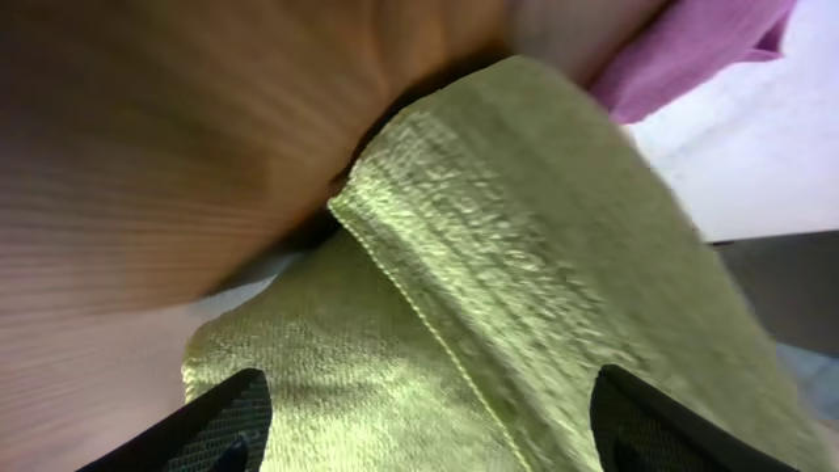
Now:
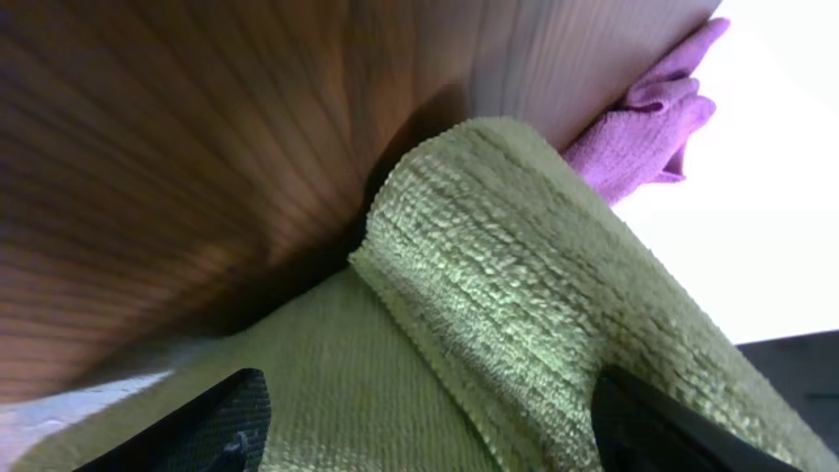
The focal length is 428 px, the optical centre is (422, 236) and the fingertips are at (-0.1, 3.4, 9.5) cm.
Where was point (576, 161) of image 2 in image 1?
[643, 51]
